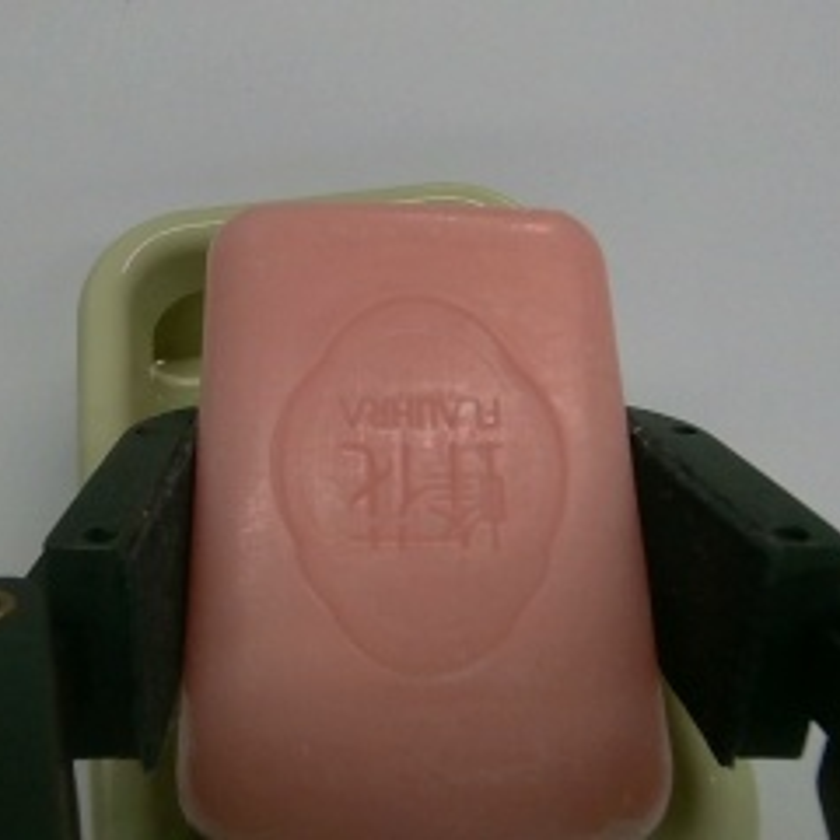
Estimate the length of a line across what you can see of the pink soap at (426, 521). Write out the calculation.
Real size ≈ 4.8 cm
Edges: (197, 521), (635, 521)
Size in pixels = 635 − 197 = 438 px
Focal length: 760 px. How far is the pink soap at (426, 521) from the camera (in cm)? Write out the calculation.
Depth = focal length × real size ÷ size in pixels = 760 × 4.8 ÷ 438 = 8.3 cm
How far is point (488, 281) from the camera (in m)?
0.090
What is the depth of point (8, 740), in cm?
5.2
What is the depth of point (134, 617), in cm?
6.9
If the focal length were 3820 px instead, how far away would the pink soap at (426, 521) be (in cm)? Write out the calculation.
Depth = focal length × real size ÷ size in pixels = 3820 × 4.8 ÷ 438 = 41.9 cm
